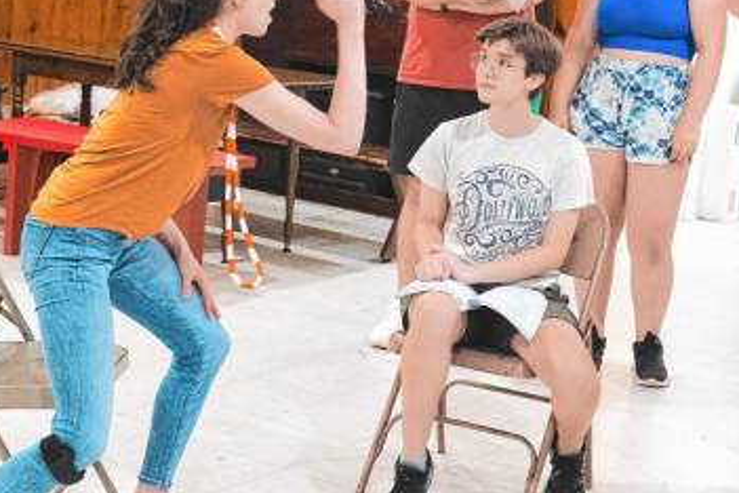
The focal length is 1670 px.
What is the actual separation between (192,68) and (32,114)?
459 centimetres

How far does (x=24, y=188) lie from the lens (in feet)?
21.4

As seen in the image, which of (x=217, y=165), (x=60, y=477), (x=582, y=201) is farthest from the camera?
(x=217, y=165)

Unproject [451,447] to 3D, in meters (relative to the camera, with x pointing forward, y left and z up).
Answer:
(4.43, -0.22, -0.53)

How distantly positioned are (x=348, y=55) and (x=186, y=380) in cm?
76

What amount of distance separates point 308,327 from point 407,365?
6.46ft

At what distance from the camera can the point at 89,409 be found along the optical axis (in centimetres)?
309

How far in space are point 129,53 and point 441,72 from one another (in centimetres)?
181

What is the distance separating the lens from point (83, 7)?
8.53 m

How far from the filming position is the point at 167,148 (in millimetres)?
3178

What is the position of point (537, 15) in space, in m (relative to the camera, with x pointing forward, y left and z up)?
(7.56, -0.77, 1.05)

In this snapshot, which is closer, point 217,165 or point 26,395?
point 26,395

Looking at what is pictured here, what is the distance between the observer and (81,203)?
10.4ft

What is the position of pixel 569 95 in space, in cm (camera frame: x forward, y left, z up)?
(494, -59, 45)

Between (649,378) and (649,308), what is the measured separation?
22cm

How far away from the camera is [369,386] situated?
500cm

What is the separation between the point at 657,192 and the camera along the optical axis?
493 centimetres

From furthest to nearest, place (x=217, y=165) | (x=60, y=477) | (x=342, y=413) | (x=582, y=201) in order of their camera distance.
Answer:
(x=217, y=165)
(x=342, y=413)
(x=582, y=201)
(x=60, y=477)

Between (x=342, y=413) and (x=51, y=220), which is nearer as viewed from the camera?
(x=51, y=220)

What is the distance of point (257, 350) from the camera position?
5.33m

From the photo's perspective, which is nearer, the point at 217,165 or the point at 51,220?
the point at 51,220

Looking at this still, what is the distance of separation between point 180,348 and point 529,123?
1.03 metres

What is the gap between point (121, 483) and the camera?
13.1ft
